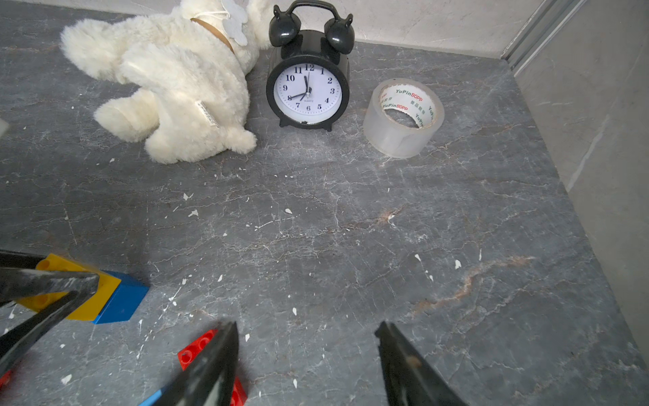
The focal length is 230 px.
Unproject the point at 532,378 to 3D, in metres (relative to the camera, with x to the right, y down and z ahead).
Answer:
(0.222, 0.164, 0.228)

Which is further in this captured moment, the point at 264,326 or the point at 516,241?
the point at 516,241

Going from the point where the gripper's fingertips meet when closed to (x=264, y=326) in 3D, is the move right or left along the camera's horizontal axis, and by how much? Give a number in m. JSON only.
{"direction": "left", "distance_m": 0.049}

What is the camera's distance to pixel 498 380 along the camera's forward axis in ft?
0.737

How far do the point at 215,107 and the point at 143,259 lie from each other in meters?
0.169

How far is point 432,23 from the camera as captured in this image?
42.0 centimetres

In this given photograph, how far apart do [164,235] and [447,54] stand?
0.548 m

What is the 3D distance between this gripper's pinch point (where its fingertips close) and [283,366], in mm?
154

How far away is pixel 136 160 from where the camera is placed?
289 mm

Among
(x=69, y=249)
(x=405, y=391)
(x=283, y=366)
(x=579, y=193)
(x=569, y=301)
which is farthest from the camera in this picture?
(x=579, y=193)

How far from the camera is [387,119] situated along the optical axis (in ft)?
0.948

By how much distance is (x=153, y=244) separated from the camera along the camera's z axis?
0.250 meters

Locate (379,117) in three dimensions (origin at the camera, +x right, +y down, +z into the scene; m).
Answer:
(0.087, -0.104, 0.295)

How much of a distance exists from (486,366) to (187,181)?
0.380 m

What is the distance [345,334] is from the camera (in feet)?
0.754

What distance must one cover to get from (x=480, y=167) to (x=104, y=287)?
1.481ft

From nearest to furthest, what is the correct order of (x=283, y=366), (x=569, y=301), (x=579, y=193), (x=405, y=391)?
(x=405, y=391)
(x=283, y=366)
(x=569, y=301)
(x=579, y=193)

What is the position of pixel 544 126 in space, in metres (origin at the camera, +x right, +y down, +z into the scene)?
(0.412, -0.128, 0.403)

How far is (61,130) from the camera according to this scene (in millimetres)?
300

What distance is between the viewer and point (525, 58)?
43.3 cm

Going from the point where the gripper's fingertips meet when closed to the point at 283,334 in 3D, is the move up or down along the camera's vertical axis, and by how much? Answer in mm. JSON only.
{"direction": "down", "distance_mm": 70}

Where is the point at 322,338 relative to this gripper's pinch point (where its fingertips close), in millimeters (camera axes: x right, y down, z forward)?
(10, 75, 131)

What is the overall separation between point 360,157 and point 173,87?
0.228m

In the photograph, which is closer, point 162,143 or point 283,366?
point 283,366

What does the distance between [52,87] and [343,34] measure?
42.0 centimetres

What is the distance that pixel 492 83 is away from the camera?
41.0 centimetres

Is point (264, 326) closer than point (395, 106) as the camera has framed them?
Yes
